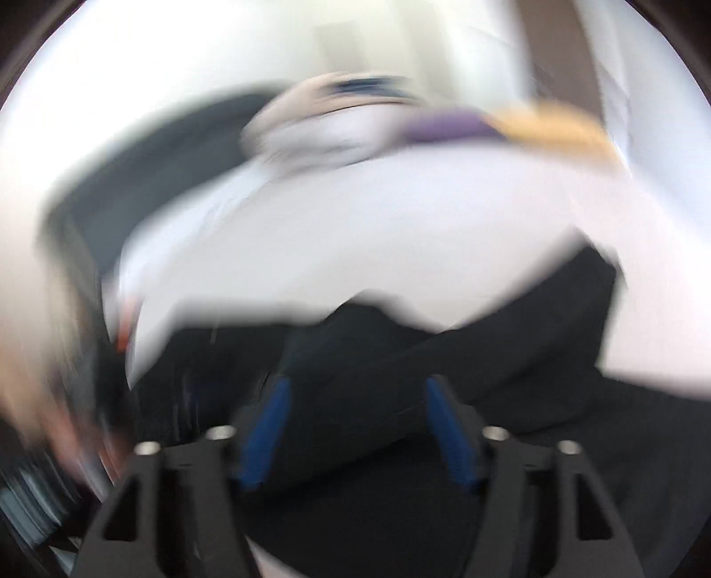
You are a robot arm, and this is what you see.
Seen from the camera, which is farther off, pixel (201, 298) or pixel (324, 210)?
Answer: Pixel (324, 210).
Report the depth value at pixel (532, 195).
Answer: 37.7 cm.
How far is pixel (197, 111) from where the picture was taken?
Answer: 107.7 cm.
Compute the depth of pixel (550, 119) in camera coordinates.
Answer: 48.2 cm.
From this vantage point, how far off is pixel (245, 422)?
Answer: 7.0 cm.
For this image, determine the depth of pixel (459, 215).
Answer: 39.4 cm.
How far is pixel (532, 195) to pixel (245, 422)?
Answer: 51.4 cm.
